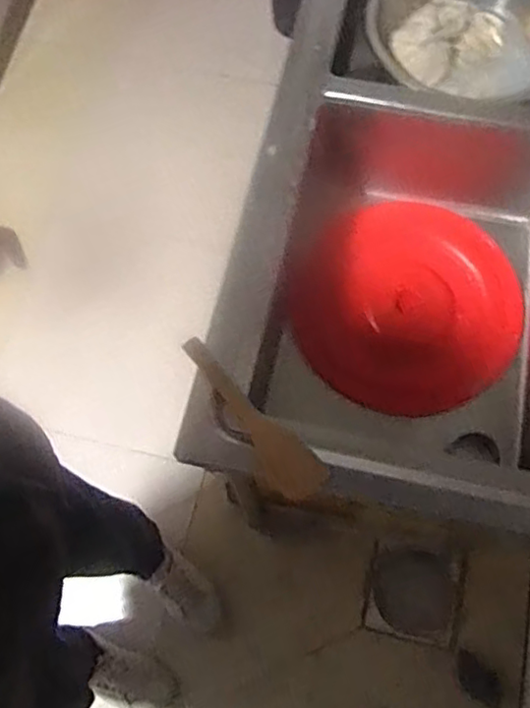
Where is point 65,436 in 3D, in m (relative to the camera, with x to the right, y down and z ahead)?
(-0.504, 0.207, 1.623)

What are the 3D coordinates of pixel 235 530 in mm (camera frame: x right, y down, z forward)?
(-67, 402, 1460)

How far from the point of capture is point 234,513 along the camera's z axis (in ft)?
4.83

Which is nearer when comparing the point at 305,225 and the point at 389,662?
the point at 305,225

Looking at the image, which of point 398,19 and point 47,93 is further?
point 47,93

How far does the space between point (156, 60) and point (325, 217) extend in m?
1.29

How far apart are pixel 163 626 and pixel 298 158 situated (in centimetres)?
103.3

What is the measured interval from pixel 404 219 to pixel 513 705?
102.2 cm

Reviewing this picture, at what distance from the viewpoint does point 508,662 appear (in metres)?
1.34

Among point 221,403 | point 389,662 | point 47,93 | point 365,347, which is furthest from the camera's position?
point 47,93

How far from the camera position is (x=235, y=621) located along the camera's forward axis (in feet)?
4.58

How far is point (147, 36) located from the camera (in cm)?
207.4

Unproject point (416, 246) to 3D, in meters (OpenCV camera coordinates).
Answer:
(0.259, -0.184, 1.089)

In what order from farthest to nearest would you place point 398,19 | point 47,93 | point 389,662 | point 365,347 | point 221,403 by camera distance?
point 47,93, point 389,662, point 398,19, point 365,347, point 221,403

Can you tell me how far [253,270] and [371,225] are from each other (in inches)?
12.62

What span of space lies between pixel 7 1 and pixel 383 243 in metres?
1.61

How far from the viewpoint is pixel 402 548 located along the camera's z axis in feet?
4.59

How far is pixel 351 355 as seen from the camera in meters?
1.04

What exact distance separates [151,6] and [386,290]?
5.115ft

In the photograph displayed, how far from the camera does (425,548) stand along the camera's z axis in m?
1.39

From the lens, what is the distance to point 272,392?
3.303 feet

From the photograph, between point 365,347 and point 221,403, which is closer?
point 221,403

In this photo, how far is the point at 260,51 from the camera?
200.0cm
